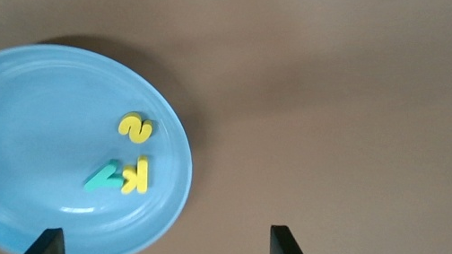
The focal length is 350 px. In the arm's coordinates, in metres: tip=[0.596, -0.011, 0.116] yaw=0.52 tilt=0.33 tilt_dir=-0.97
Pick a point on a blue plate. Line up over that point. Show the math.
Blue plate: at (21, 125)
Where the gripper would land: (172, 128)
Error right in the picture ≈ -0.117 m
Error up in the picture ≈ 0.000 m
Picture right, in the arm's axes = (cos(yaw), sin(yaw)) = (cos(0.52), sin(0.52)) = (0.868, 0.497)
Picture up, in the arm's axes = (-sin(yaw), cos(yaw)) = (-0.497, 0.868)
Move = error right × picture right + error up × picture up = -0.117 × (0.868, 0.497) + 0.000 × (-0.497, 0.868) = (-0.102, -0.058) m
New position = tip + move = (0.596, -0.011) + (-0.102, -0.058) = (0.494, -0.069) m
Length of the move = √((-0.102)² + (-0.058)²) = 0.117 m
Lined up before the move (within 0.02 m)? 0.117 ≥ 0.02, so no
